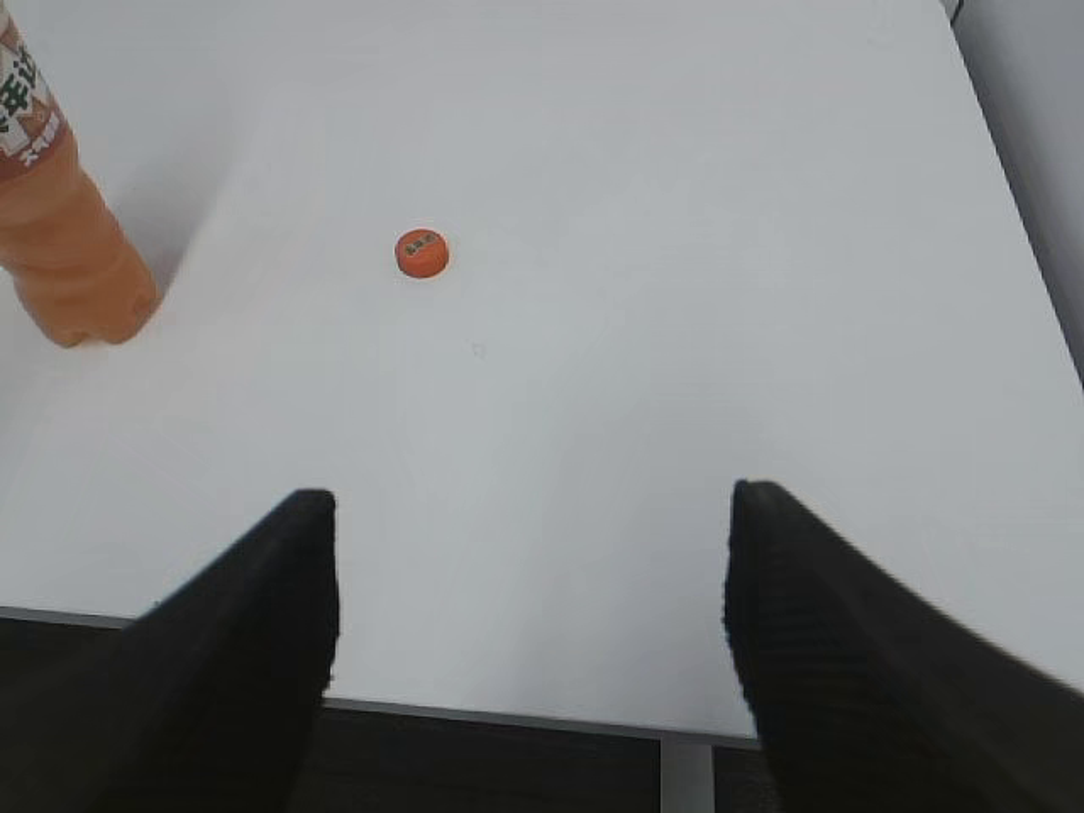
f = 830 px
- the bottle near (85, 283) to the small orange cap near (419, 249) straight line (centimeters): 16.5
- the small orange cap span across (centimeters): 2.8
